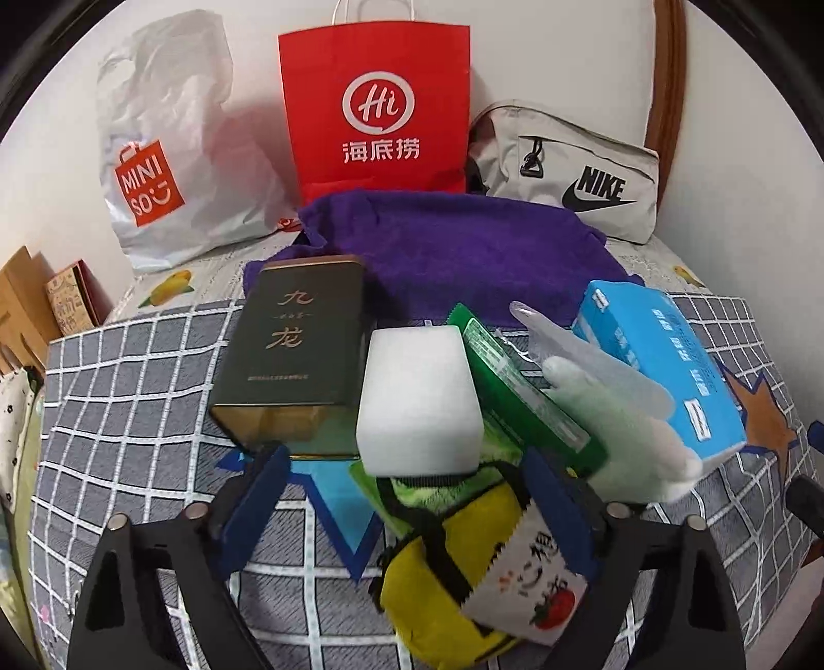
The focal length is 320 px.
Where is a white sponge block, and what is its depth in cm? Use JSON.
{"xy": [418, 417], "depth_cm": 12.3}
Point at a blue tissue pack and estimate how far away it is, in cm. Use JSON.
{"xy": [633, 322], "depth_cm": 17.5}
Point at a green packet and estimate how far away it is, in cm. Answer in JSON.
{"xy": [525, 413], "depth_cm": 15.8}
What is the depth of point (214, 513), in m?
0.063
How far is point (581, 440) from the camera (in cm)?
13.4
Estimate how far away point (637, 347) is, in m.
0.163
